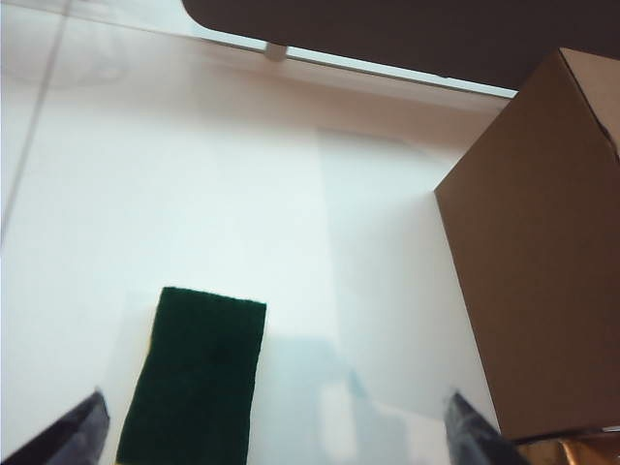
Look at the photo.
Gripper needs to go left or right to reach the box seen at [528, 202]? Right.
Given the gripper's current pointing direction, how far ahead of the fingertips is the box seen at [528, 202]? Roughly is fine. 0.23 m.
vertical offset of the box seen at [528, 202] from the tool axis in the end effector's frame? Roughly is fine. Down: 0.06 m.
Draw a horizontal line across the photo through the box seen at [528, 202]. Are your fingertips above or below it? Below.
